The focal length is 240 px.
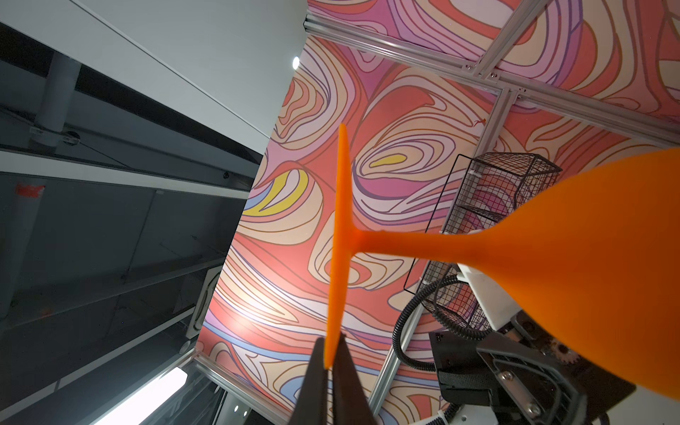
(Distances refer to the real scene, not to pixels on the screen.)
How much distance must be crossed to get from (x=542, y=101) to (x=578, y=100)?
68 millimetres

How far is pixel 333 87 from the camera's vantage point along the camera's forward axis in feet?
2.255

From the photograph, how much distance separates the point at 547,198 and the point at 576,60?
652mm

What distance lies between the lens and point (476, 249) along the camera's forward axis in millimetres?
89

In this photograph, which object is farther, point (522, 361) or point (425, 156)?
point (425, 156)

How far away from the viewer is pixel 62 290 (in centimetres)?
215.1

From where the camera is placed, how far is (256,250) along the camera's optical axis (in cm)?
72.9

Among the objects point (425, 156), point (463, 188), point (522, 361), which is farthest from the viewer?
point (425, 156)

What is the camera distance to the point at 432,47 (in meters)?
0.605

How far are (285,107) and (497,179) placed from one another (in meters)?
0.606

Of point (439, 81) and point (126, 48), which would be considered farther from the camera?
point (126, 48)

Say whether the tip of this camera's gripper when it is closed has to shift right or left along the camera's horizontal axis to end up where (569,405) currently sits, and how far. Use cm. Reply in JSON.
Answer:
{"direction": "right", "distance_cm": 15.1}

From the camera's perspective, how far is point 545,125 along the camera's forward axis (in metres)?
0.590

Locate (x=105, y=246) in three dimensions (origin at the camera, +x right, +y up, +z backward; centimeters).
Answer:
(-219.0, -31.7, -233.5)

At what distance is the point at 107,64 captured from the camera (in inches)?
48.57

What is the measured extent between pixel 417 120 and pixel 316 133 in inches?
11.13

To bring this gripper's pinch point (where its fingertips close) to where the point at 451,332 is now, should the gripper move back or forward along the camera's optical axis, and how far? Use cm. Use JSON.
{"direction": "forward", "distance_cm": 18.2}

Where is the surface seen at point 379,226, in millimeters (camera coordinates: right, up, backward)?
(141, -38, -661)

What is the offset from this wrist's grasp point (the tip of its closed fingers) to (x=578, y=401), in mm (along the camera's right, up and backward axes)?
(149, -55, -47)

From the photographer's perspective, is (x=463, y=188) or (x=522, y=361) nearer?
(x=522, y=361)

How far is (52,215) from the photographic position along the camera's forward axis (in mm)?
1846

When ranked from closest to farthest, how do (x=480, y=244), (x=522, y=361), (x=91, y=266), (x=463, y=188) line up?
(x=480, y=244) < (x=522, y=361) < (x=463, y=188) < (x=91, y=266)

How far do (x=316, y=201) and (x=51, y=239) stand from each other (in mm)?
2521

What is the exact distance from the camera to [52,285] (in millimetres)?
2063

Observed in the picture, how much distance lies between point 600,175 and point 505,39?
567mm

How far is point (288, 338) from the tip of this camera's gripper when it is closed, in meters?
0.697

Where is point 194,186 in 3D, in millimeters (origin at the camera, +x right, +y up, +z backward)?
(-1114, 197, -1985)
